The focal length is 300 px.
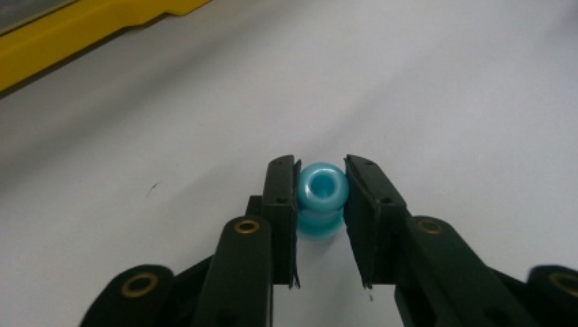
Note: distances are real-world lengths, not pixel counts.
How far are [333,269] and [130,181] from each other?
0.099 m

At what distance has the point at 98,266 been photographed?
0.120m

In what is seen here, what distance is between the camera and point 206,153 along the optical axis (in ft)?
0.467

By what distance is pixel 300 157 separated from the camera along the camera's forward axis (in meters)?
0.144

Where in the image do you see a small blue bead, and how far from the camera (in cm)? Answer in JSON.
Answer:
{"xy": [322, 191], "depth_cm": 8.7}

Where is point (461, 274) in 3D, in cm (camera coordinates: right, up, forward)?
(3.2, -2.0, 5.4)

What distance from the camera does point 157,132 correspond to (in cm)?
14.5

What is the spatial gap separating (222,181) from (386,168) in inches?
3.10

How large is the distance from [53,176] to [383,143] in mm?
157

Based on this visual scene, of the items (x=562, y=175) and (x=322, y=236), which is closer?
(x=322, y=236)

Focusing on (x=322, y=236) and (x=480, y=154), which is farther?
(x=480, y=154)

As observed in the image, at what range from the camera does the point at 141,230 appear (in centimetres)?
12.7

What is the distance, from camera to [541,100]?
0.166m

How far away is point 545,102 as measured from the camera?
16.5 centimetres

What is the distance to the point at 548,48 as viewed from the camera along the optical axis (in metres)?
0.182

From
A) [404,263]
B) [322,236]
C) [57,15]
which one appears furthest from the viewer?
[57,15]

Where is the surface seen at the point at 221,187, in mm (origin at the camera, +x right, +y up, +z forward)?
(-31, -11, 136)
